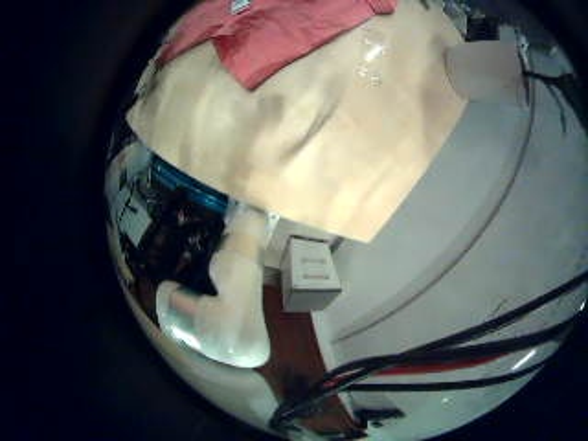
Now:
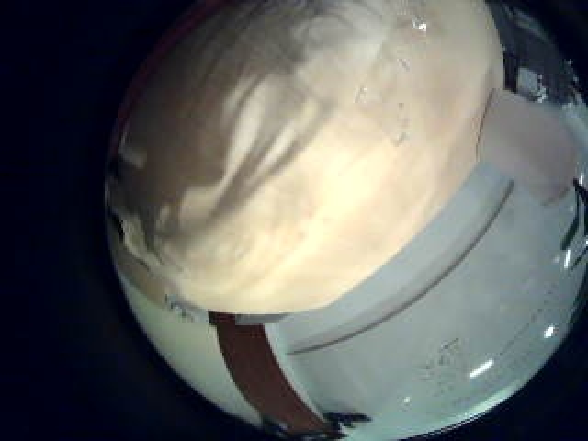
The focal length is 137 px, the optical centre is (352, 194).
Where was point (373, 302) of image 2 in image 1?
[417, 269]
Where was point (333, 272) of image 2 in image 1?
[367, 172]
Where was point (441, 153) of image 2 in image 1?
[412, 89]
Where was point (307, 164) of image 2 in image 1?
[346, 92]
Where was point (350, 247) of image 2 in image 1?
[373, 145]
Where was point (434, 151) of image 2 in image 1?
[405, 88]
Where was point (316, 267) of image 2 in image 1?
[355, 158]
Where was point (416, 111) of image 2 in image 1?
[382, 71]
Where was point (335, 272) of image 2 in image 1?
[369, 173]
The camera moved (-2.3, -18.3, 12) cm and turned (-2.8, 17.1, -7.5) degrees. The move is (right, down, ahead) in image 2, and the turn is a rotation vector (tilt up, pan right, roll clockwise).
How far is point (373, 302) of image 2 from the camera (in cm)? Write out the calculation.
Match in image 1: (417, 269)
Lens distortion: too large to triangulate
Depth by eye ≈ 63.9 cm
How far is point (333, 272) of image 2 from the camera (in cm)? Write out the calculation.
Match in image 1: (367, 172)
Lens distortion: too large to triangulate
Depth by eye ≈ 18.7 cm
